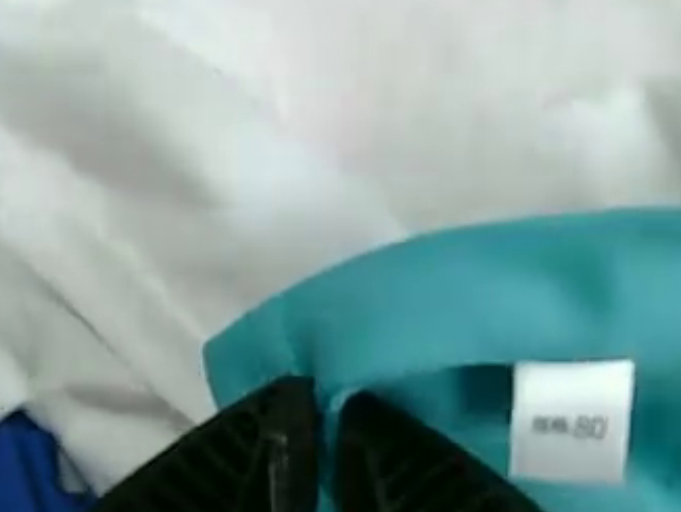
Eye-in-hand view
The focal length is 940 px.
the white size tag distance from viewpoint:
13 cm.
